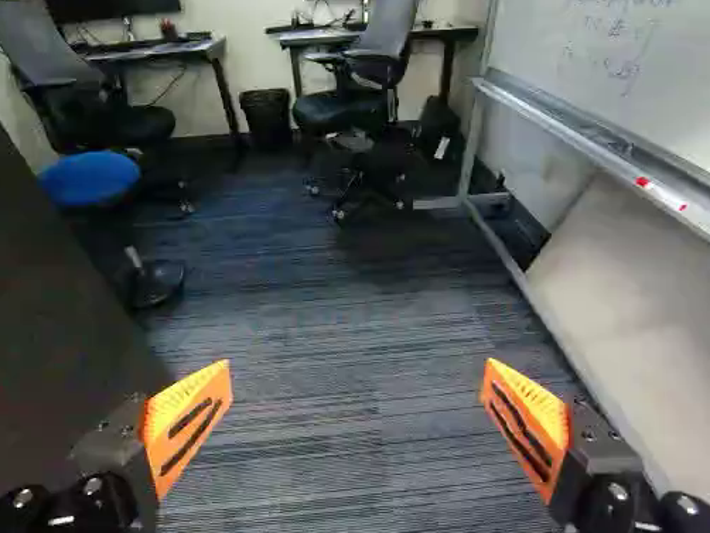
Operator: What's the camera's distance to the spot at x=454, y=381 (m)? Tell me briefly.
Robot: Roughly 1.112 metres.
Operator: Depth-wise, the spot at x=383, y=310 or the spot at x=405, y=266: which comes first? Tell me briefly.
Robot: It's the spot at x=383, y=310.
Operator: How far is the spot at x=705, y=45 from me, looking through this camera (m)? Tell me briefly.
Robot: It's 0.620 metres away.
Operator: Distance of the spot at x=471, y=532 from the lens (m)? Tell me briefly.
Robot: I'd say 0.782 metres.
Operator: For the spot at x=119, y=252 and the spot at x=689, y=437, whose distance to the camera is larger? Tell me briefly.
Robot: Farther: the spot at x=119, y=252
